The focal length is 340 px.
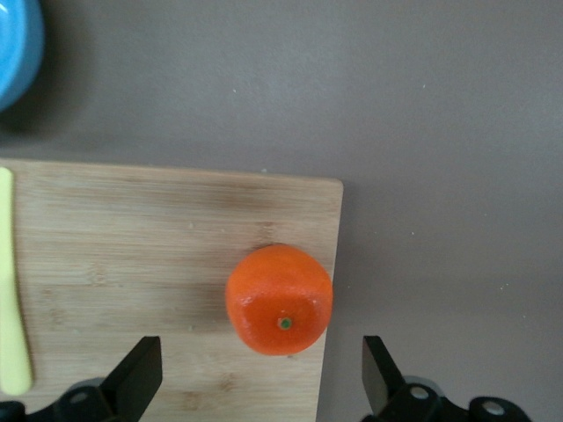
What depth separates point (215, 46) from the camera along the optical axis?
0.237 meters

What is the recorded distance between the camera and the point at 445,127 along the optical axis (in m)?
0.270

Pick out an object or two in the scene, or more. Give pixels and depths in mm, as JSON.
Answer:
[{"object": "orange", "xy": [279, 300], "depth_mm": 213}]

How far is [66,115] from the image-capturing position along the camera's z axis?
235 mm

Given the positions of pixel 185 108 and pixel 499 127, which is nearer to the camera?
pixel 185 108

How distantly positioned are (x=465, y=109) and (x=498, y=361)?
0.798 feet

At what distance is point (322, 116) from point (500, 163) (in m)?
0.157

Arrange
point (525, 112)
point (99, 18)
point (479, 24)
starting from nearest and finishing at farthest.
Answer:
1. point (99, 18)
2. point (479, 24)
3. point (525, 112)

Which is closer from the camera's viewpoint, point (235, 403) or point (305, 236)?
point (305, 236)

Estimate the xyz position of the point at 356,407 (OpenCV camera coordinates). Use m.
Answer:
(0.069, 0.183, 0.320)

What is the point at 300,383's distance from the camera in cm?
29.2

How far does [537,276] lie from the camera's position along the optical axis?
31.2 cm

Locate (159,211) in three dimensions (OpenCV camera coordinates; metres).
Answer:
(-0.089, -0.002, 0.244)

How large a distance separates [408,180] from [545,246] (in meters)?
0.150

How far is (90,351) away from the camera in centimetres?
26.2

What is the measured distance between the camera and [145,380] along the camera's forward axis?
0.134 metres

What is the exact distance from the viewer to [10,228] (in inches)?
9.16

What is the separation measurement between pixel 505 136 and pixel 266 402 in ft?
0.985
